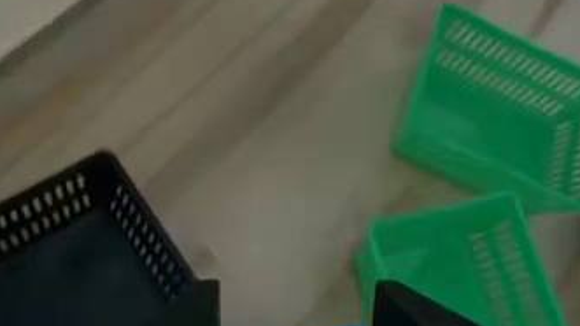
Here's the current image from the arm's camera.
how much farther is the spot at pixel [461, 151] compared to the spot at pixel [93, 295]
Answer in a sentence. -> The gap is 5.5cm.
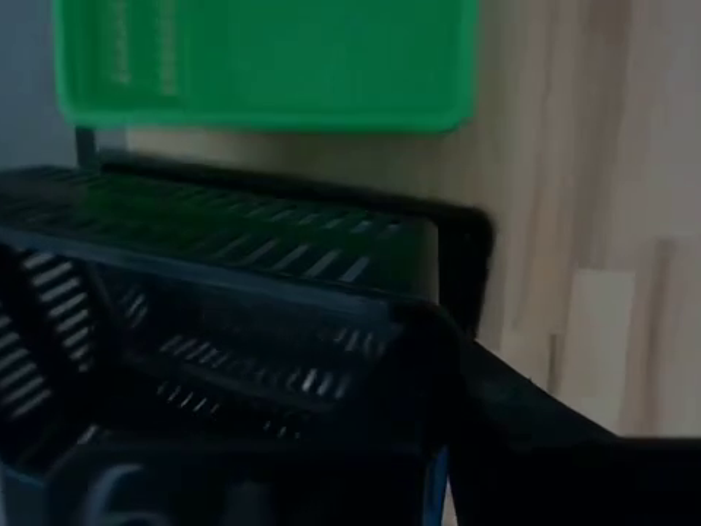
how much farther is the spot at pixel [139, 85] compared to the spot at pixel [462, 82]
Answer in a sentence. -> The gap is 7.2cm.
